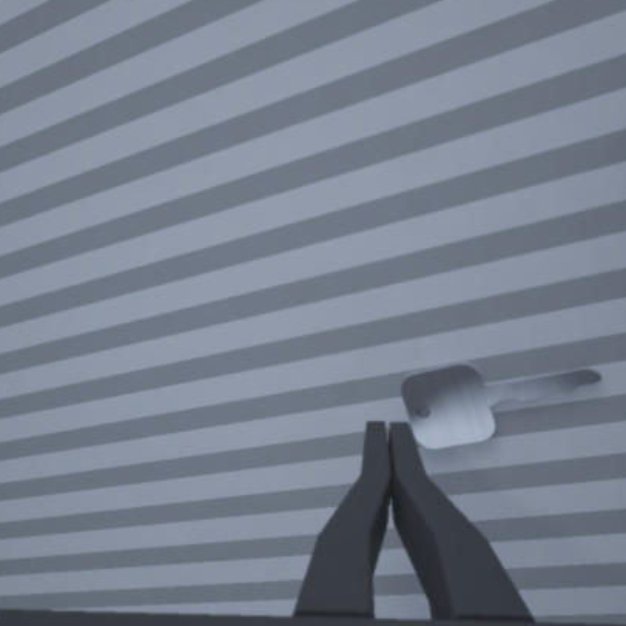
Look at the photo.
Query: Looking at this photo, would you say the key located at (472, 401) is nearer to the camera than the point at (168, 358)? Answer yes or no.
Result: yes
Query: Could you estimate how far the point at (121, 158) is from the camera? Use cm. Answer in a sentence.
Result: The estimated depth of the point at (121, 158) from the camera is 17.2 centimetres.
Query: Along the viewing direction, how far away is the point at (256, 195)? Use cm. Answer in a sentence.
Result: In camera coordinates, the point at (256, 195) has a depth of 16.0 centimetres.
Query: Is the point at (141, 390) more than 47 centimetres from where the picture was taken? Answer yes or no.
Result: no
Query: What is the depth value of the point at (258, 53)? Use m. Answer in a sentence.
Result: The estimated depth of the point at (258, 53) from the camera is 0.149 metres.
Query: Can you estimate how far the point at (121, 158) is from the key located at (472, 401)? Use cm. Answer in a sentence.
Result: Taking depth into account, the key located at (472, 401) and the point at (121, 158) are 13.1 centimetres apart.
